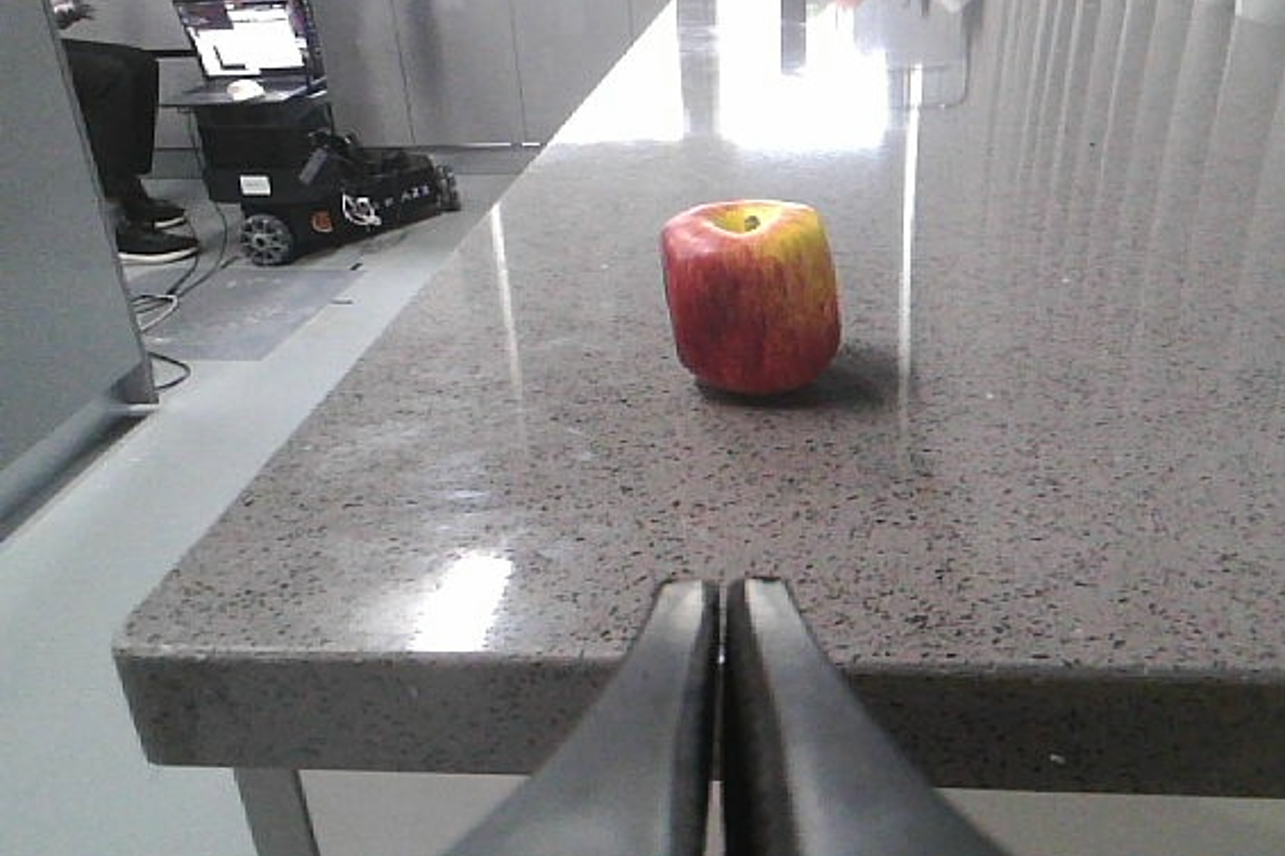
(1) teleop here, will the apple fit between the pads at 10 centimetres open? (yes/no)
Solution: yes
(2) For this image, determine the depth of the apple. Measure in cm. Roughly is fine.
Solution: The camera depth at the apple is 39 centimetres.
